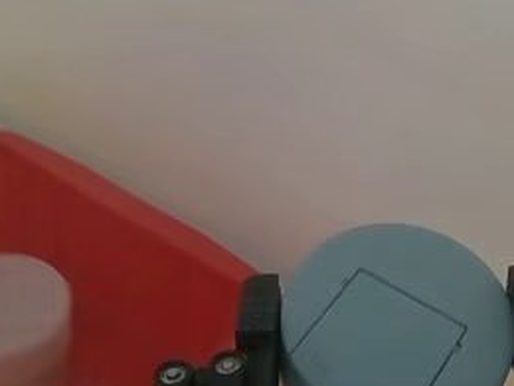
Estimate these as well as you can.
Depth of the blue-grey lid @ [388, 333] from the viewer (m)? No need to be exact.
0.16 meters
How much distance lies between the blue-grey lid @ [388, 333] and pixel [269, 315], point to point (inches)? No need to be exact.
1 inch
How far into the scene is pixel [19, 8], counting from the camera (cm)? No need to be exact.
47 centimeters
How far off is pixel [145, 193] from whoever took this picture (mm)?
490 millimeters
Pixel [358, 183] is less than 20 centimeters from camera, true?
no
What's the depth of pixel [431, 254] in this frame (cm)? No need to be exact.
17 centimeters
